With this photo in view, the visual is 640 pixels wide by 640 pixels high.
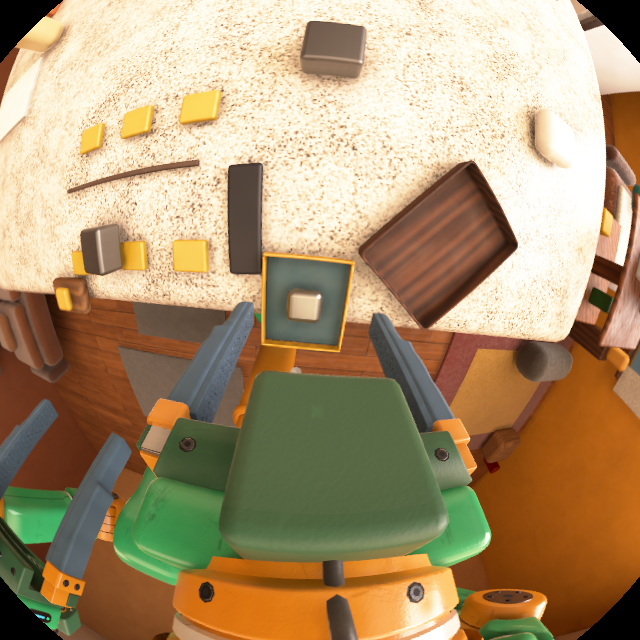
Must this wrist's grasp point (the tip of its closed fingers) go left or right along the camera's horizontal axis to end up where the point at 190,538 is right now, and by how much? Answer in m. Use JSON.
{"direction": "left", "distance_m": 0.020}

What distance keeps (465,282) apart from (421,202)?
0.156 meters

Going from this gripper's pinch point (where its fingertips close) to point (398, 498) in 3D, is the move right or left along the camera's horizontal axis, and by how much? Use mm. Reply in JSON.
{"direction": "right", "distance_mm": 16}

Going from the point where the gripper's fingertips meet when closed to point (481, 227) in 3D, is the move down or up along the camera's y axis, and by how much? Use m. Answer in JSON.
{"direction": "up", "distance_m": 0.143}

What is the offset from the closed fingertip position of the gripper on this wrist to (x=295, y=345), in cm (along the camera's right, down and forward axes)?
(-3.3, 4.1, 21.3)

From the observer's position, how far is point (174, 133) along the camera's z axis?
0.249m

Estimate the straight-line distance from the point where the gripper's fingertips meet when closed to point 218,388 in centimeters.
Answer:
8.7

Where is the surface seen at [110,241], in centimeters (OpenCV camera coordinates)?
(-32.9, -12.3, 27.6)

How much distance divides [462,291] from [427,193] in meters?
0.160

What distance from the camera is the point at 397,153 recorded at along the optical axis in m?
0.274

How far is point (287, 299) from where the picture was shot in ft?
1.130

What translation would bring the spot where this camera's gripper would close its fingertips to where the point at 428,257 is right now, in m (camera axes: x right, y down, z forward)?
(0.167, -0.092, 0.167)

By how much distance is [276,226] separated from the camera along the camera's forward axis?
322mm

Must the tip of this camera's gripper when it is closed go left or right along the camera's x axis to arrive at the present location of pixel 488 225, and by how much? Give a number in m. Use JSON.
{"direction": "right", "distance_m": 0.272}

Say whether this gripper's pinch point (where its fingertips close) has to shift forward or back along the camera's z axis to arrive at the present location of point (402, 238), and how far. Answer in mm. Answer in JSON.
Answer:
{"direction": "forward", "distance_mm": 156}

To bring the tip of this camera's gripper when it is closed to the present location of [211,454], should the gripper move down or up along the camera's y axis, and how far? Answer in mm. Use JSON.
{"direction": "down", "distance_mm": 34}

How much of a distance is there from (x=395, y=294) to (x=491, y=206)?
21.4cm

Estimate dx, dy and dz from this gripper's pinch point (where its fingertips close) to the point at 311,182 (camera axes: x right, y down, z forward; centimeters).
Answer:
(-0.6, -18.2, 12.7)

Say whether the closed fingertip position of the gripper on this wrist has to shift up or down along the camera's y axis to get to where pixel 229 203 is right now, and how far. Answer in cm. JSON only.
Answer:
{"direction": "up", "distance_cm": 15.7}

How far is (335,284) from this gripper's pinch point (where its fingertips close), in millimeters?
189
